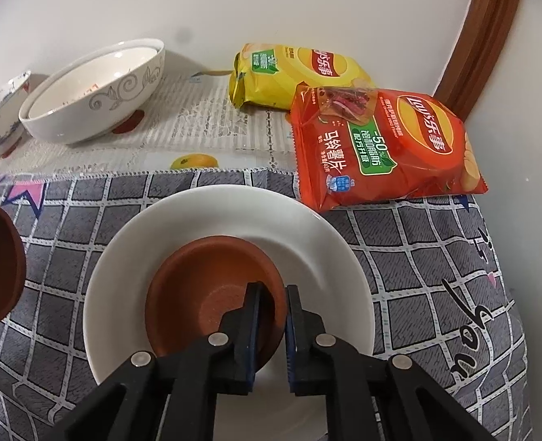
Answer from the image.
Is it the case that pixel (399, 105) is closer to the camera than pixel (79, 248)? Answer in JSON.
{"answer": false}
Tell me the distance between pixel (454, 297) and pixel (399, 105). Answer in millimetres. Roughly is fine. Answer in JSON.
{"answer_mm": 164}
Is pixel (375, 133) nearer the camera than pixel (426, 327), or is it the reverse? Answer in JSON.
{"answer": "pixel (426, 327)"}
I'm wondering how far pixel (287, 135) is from pixel (426, 327). Answer in millimetres. Roughly is fine. Answer in JSON.
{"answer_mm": 208}
